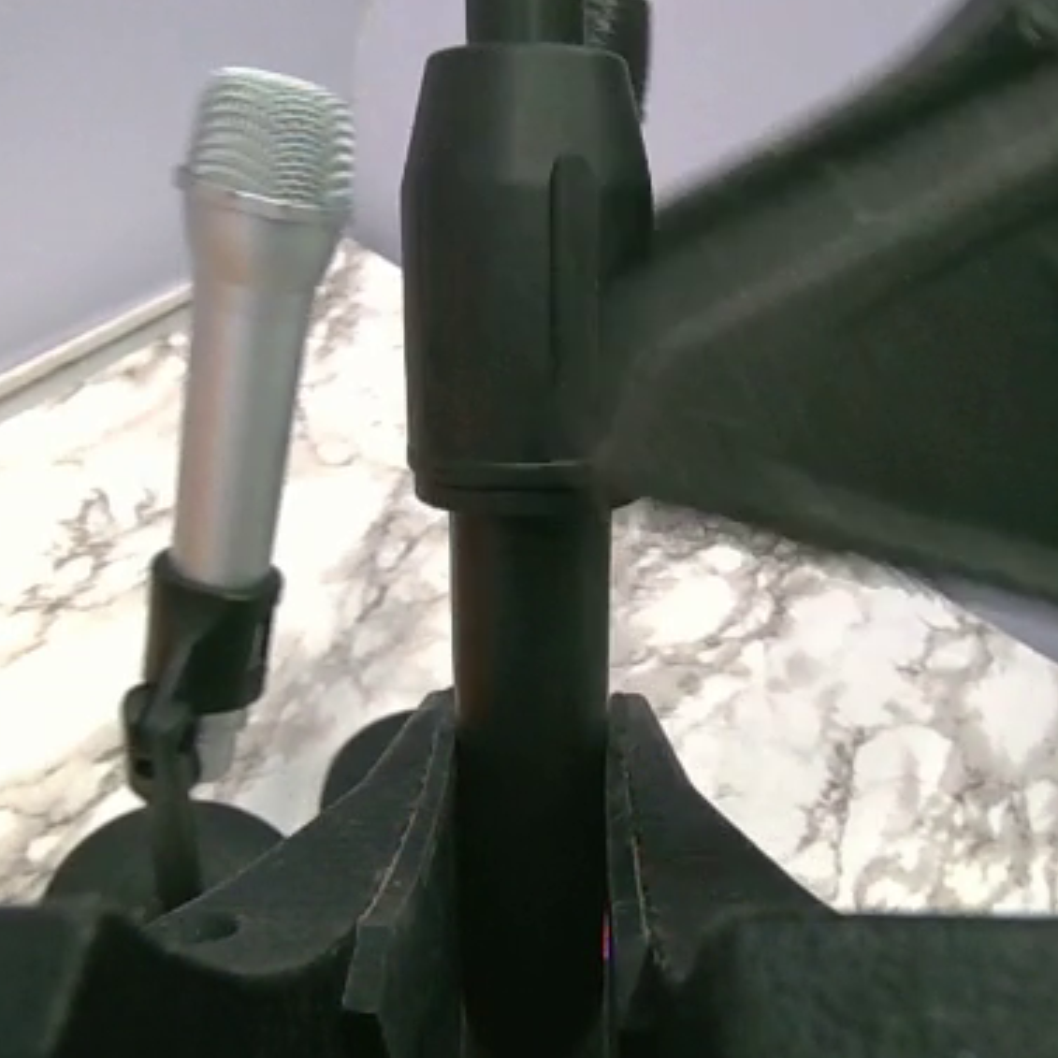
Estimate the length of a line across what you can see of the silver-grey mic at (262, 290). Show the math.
Physical size: about 15.4 cm
Edge pixels: (256, 583), (267, 75)
Size in pixels = sqrt((267 - 256)^2 + (583 - 75)^2) = 508 px
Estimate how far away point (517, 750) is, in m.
0.113
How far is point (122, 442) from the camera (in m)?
0.633
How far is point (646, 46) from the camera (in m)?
0.381
